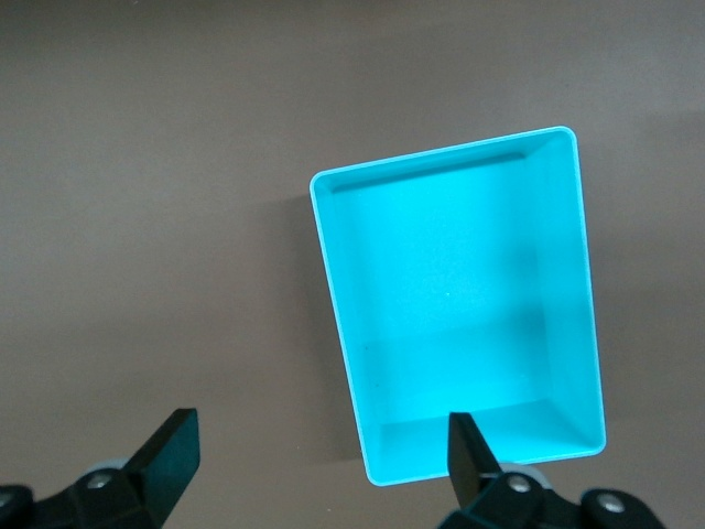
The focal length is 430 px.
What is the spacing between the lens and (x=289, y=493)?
1.783 feet

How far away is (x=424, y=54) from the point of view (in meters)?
0.47

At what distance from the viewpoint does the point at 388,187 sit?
19.20 inches

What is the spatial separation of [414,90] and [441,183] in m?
0.11

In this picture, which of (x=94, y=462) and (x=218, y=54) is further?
(x=94, y=462)

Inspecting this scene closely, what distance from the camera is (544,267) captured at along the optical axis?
1.571ft

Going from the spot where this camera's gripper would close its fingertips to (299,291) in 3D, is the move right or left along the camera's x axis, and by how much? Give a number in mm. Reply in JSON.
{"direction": "left", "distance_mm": 56}

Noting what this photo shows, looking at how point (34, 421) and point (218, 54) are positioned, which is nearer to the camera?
point (218, 54)

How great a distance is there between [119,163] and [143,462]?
47.1 cm

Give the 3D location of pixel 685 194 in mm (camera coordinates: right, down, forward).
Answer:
(374, -81, 477)

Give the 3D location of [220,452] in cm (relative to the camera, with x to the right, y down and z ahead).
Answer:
(-17.1, 23.7, 53.9)

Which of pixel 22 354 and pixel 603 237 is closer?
pixel 603 237

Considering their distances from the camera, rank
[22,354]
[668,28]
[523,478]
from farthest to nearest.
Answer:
[22,354]
[668,28]
[523,478]

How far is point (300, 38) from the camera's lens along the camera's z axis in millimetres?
470

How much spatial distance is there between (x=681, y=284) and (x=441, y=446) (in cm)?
33.6

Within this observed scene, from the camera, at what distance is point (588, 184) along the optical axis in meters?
0.48

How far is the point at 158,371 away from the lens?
0.53m

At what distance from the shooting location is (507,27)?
46.1 cm

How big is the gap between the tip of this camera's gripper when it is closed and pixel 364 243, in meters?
0.34

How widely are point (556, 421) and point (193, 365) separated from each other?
0.43 metres

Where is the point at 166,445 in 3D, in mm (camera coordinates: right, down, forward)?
(-56, 53, 125)

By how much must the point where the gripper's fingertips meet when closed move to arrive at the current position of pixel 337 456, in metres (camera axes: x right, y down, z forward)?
(-0.011, 0.180, 0.371)

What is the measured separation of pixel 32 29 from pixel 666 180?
0.74m

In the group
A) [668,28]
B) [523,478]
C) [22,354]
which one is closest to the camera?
[523,478]

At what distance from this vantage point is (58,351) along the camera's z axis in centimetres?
52.9

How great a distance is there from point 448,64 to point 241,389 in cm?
45.2

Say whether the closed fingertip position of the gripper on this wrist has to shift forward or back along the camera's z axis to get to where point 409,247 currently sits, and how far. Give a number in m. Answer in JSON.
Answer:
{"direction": "forward", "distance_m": 0.332}
